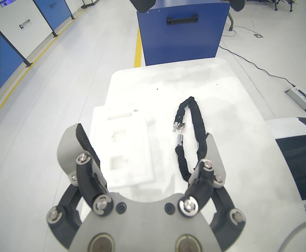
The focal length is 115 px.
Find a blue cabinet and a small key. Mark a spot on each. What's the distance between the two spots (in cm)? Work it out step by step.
Blue cabinet: pixel (181, 31), depth: about 52.7 cm
Small key: pixel (180, 126), depth: about 39.5 cm
Gap in the image plane: about 46.3 cm
Depth gap = 52.7 - 39.5 = 13.2 cm
Straight-line distance = sqrt(gap in the image plane^2 + depth gap^2) = sqrt(46.3^2 + 13.2^2) = 48.1 cm
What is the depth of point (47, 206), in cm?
86.9
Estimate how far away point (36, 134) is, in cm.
129.1
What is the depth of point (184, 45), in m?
0.575
